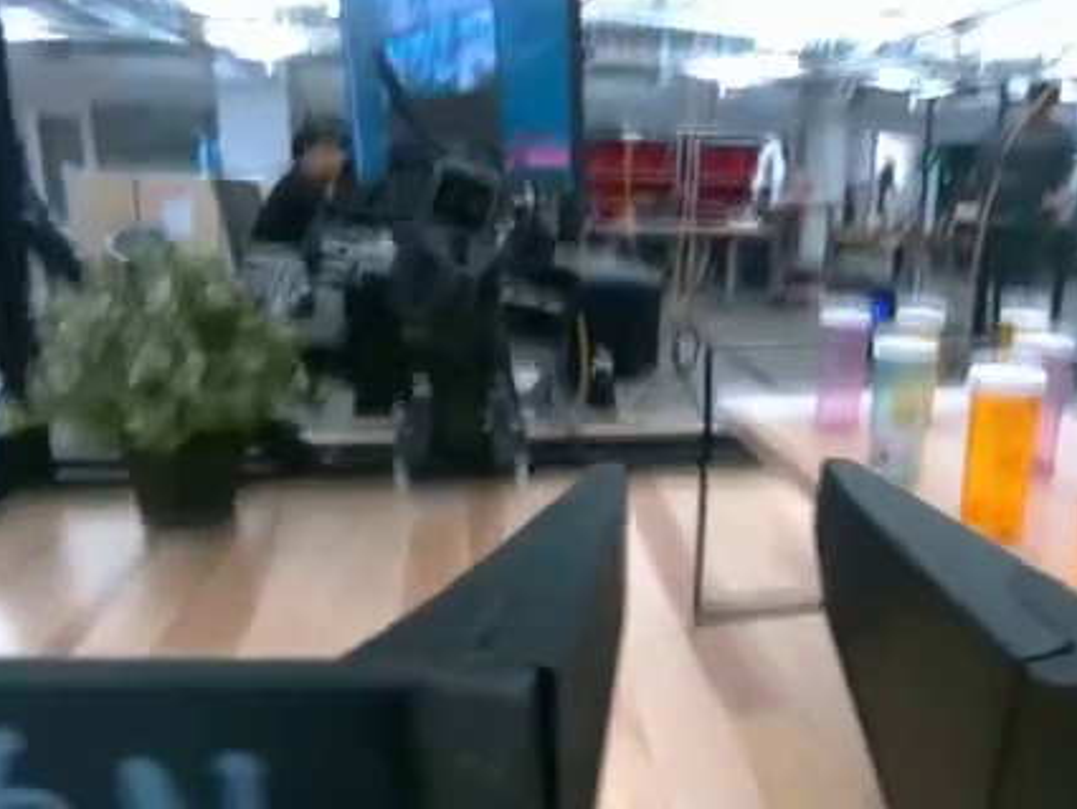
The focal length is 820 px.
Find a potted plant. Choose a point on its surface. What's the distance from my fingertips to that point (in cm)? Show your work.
Where the fingertips would meet: at (726, 494), depth ≈ 10.9 cm
Potted plant: at (171, 363), depth ≈ 54.4 cm
Ahead = object depth - fingertip depth = 54.4 - 10.9 = 43.5 cm
Right of the fingertips ≈ -32.8 cm
Down from the fingertips ≈ -1.3 cm
Distance = √(ahead² + right² + down²) = √(43.5² + (-32.8)² + (-1.3)²) = 54.5 cm
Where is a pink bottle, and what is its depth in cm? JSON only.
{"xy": [847, 323], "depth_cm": 43.3}
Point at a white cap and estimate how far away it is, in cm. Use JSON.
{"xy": [1009, 379], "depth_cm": 29.6}
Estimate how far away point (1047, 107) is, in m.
4.99
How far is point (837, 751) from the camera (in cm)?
40.7
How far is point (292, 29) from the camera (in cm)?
430.8
